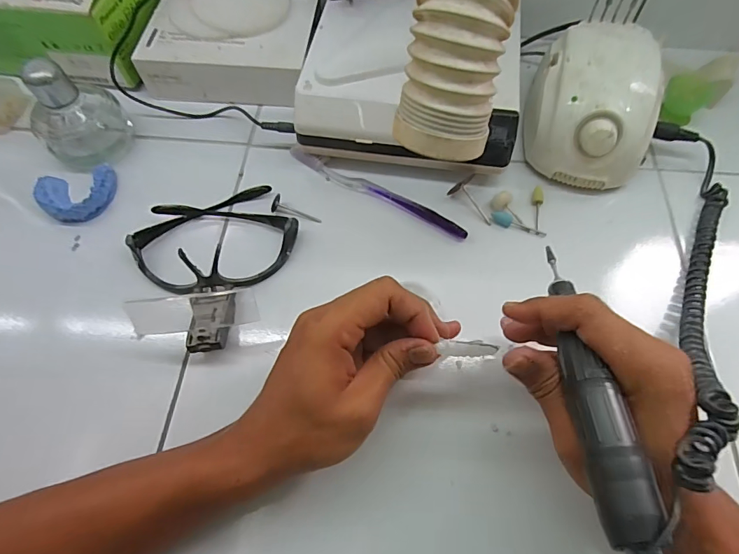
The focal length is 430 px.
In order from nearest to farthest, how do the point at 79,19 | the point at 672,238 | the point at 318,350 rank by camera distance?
the point at 318,350 < the point at 672,238 < the point at 79,19

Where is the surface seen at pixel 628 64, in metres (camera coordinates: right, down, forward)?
(0.221, -0.180, 0.351)

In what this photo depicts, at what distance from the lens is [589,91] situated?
349 mm

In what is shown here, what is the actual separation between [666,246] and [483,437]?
0.241m

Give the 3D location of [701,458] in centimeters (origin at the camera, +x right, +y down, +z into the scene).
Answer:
(14.6, 8.0, 17.6)

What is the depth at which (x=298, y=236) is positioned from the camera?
1.252ft

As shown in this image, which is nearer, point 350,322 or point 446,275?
point 350,322

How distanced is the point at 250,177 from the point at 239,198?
0.096 feet

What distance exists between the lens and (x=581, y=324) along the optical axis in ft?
0.721

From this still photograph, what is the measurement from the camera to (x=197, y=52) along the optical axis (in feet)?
1.424

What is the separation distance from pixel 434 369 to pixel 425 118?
0.584 feet

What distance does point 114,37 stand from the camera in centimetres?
43.2

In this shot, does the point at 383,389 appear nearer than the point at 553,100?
Yes

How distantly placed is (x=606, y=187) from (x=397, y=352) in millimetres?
263

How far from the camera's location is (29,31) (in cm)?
43.0

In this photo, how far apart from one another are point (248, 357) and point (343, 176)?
0.185 metres

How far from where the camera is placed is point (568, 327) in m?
0.226

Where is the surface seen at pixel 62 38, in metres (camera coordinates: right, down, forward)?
(-0.289, -0.226, 0.431)

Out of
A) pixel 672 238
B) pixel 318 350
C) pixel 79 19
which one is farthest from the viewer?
pixel 79 19

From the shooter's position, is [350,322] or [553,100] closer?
[350,322]

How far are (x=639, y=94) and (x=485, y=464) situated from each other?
32.2 centimetres

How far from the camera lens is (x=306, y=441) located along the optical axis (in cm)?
23.9

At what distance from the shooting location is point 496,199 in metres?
0.380
